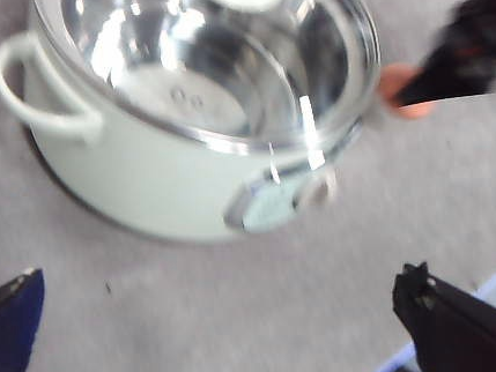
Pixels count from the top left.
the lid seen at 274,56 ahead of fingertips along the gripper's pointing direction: 0.37 metres.
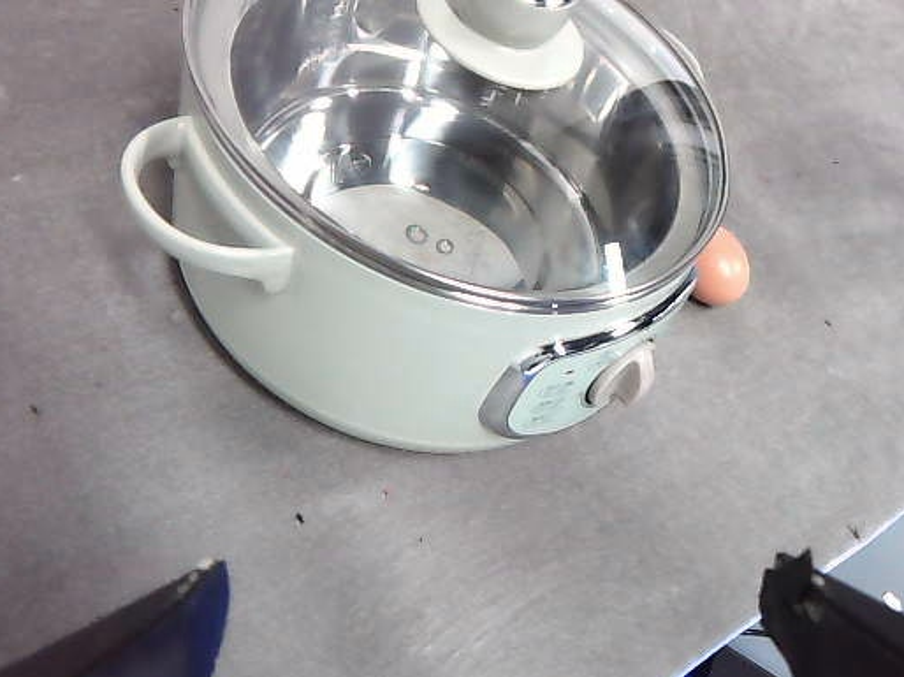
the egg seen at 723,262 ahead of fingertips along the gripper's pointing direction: 0.41 metres.
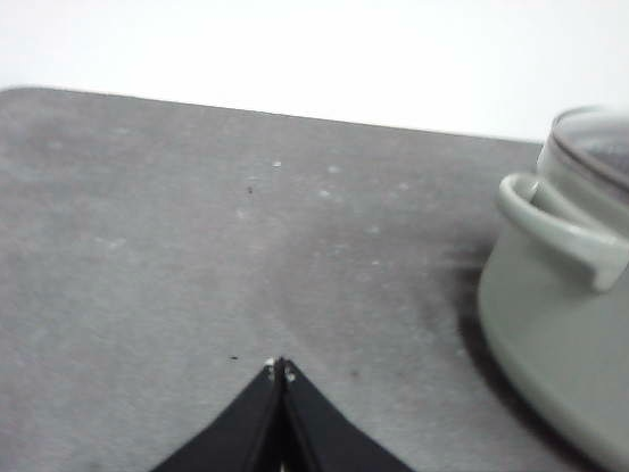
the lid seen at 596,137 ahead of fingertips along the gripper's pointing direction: 0.22 metres.
